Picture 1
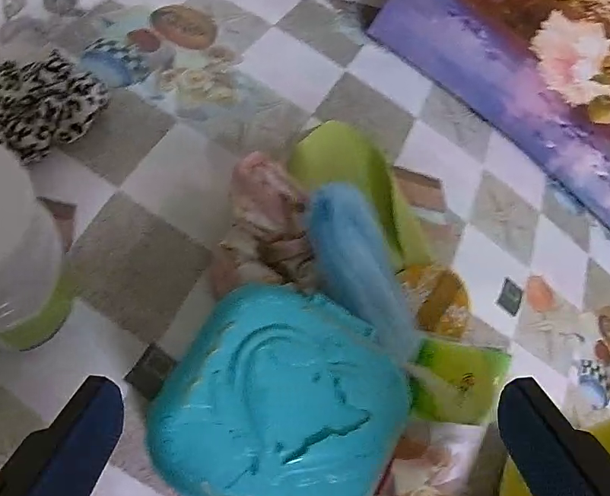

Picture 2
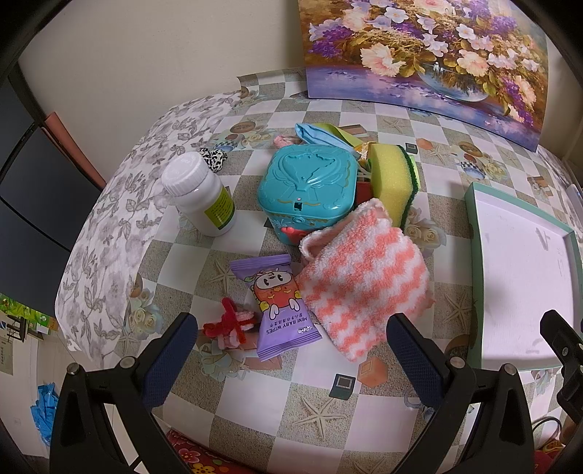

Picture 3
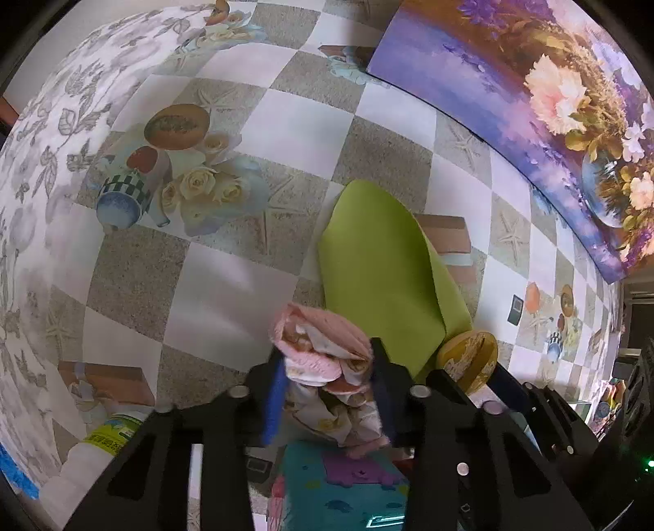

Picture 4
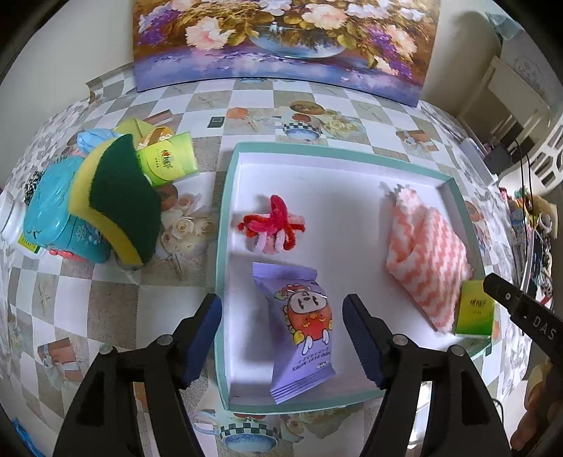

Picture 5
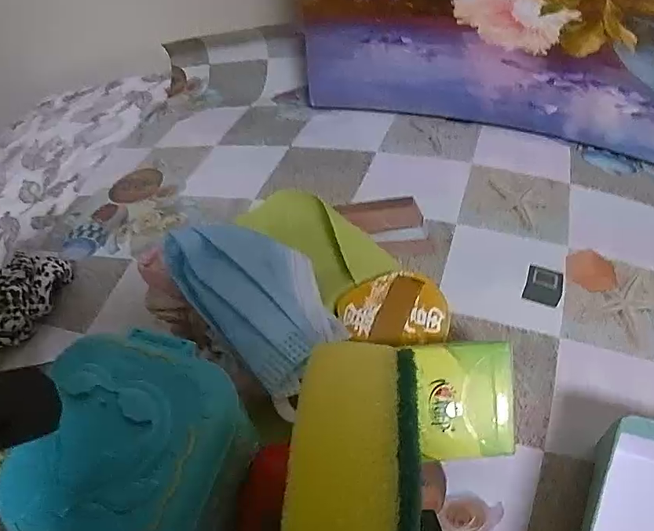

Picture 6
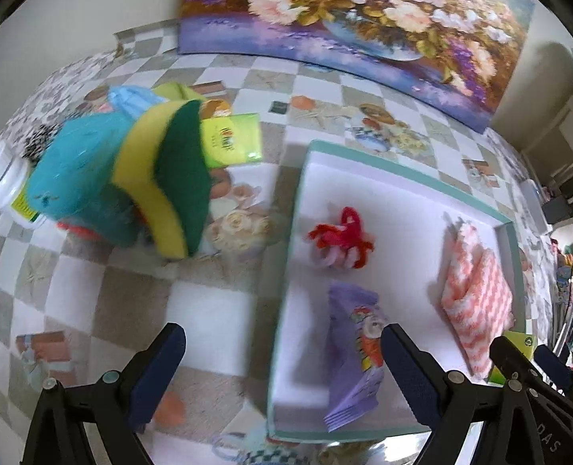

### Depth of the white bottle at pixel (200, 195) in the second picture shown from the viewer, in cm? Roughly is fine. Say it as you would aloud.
twenty-one centimetres

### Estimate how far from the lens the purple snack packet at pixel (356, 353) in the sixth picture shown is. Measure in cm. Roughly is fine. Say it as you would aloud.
twelve centimetres

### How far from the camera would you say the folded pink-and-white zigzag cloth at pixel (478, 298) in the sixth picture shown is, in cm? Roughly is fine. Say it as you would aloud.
sixteen centimetres

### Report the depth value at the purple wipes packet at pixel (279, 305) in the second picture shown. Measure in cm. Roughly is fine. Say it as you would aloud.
eighteen centimetres

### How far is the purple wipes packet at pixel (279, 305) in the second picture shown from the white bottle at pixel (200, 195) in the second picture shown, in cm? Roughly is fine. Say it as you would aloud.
thirteen centimetres

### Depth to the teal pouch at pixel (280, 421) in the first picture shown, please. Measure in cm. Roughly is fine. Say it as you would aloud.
fourteen centimetres

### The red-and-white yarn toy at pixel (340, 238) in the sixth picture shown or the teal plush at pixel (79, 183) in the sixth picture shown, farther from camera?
the red-and-white yarn toy

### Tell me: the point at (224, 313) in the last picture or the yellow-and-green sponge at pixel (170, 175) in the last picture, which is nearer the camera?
the yellow-and-green sponge at pixel (170, 175) in the last picture

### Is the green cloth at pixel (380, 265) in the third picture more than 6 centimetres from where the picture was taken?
yes

